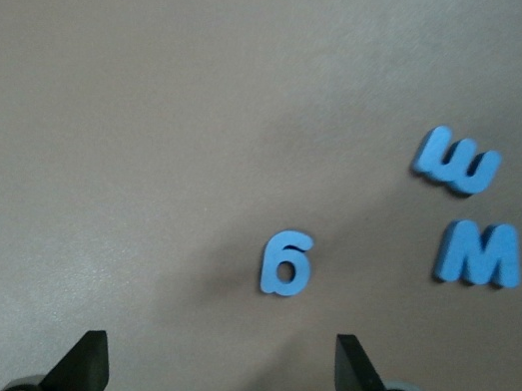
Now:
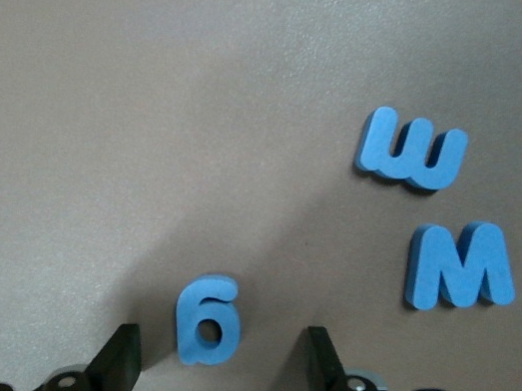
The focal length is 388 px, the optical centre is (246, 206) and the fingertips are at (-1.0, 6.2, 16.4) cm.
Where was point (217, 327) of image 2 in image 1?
[293, 268]
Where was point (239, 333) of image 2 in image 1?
[308, 276]
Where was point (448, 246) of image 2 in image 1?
[474, 237]
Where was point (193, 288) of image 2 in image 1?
[279, 237]
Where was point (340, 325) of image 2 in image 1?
[382, 285]
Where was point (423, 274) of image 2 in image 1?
[452, 255]
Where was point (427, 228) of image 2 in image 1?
[460, 221]
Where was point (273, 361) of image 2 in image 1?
[327, 304]
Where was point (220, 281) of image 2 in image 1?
[300, 235]
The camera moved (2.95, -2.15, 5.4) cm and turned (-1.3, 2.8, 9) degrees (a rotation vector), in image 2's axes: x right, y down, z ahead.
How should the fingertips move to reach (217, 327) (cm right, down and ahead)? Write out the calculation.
In image 1: (293, 268)
Lens distortion: small
With the camera's turn undone = (293, 268) rotated by (1.3, -2.8, -9) degrees = (282, 252)
Disparity in y = 252 - 327 = -75 px
Pixels from centre = 252 - 206 = 46 px
Depth = (focal length × move down - pixels from centre × move ahead) / disparity = (388 × (-2.15) - 46 × 5.4) / (-75) = (-834.2 - 248.4) / (-75) = -1082.6 / (-75) = 14.4 cm
Right of the camera = (x - centre x) × depth / focal length = (217 - 246) × 14.4 / 388 = -1.1 cm
Down from the camera = (y - centre y) × depth / focal length = (327 - 206) × 14.4 / 388 = 4.5 cm
Offset = (right, down, depth) - fingertips = (-1.1, 4.5, 14.4) - (-1.0, 6.2, 16.4) = (-0.1, -1.7, -2.0) cm
Between the fingers? no
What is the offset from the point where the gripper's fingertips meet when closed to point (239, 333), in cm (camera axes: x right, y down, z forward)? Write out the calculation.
In image 1: (308, 276)
Lens distortion: small
With the camera's turn undone = (308, 276) rotated by (1.3, -2.8, -9) degrees = (298, 258)
Disparity in y = 258 - 333 = -75 px
Pixels from centre = 258 - 206 = 52 px
Depth = (focal length × move down - pixels from centre × move ahead) / disparity = (388 × (-2.15) - 52 × 5.4) / (-75) = (-834.2 - 280.8) / (-75) = -1115 / (-75) = 14.9 cm
Right of the camera = (x - centre x) × depth / focal length = (239 - 246) × 14.9 / 388 = -0.3 cm
Down from the camera = (y - centre y) × depth / focal length = (333 - 206) × 14.9 / 388 = 4.9 cm
Offset = (right, down, depth) - fingertips = (-0.3, 4.9, 14.9) - (-1.0, 6.2, 16.4) = (0.7, -1.3, -1.5) cm
Between the fingers? maybe
